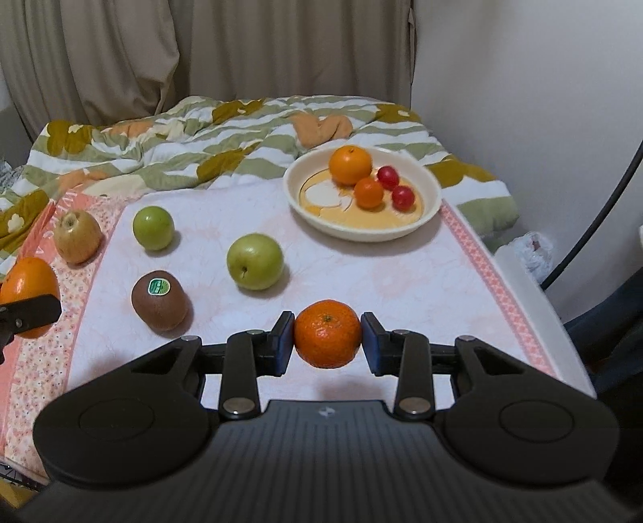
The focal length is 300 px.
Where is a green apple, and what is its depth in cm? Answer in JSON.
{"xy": [255, 258], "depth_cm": 26.4}
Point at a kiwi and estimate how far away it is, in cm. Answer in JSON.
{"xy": [159, 300], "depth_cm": 23.4}
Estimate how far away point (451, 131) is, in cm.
107.5
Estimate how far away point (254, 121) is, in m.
1.035
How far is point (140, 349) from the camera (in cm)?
23.5
